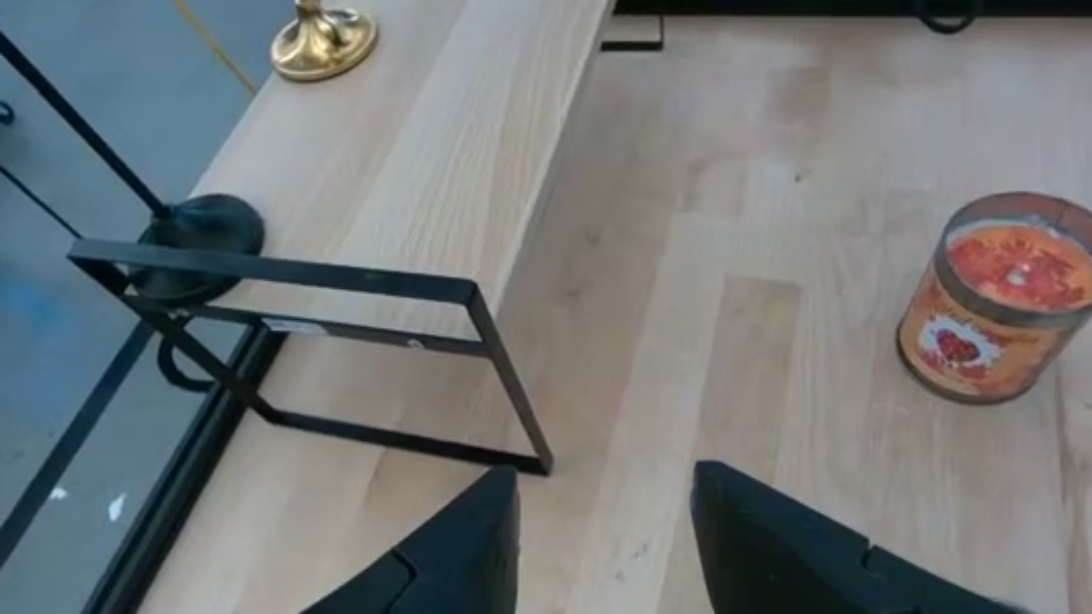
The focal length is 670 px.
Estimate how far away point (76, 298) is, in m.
1.830
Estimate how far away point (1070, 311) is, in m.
0.298
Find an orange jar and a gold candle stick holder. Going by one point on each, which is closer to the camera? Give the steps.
Orange jar: at (1029, 263), depth ≈ 32.7 cm
Gold candle stick holder: at (325, 42), depth ≈ 39.0 cm
Comparison: 32.7 < 39.0
Closer: orange jar
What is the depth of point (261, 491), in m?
0.429
